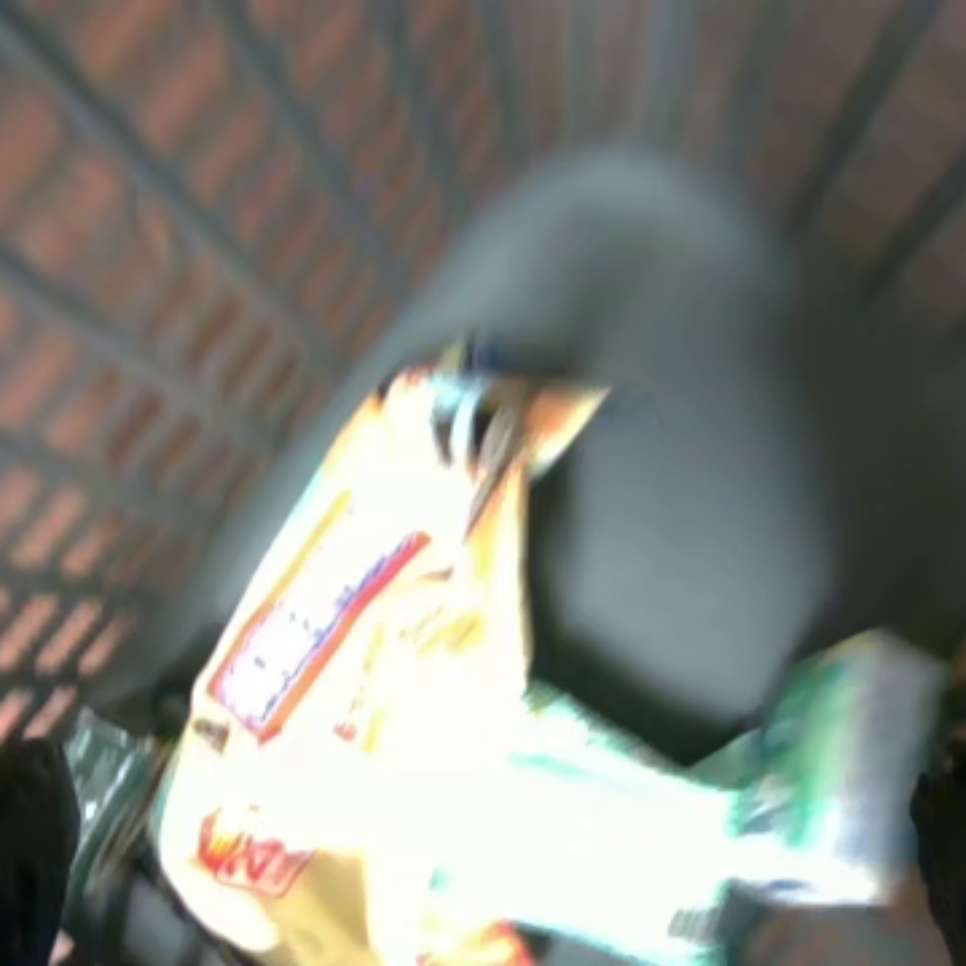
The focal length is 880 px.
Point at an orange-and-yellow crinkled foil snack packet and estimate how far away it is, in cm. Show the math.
Location: (363, 680)
Edge pixels: (224, 636), (527, 678)
Span in the image = √((527 − 224)² + (678 − 636)²) = 306 px
Real span ≈ 9.7 cm
Depth = focal length × real span ÷ span in the image = 880 × 9.7 ÷ 306 = 27.9 cm
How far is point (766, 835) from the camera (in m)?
0.25
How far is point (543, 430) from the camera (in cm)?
24.6
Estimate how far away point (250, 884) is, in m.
0.25
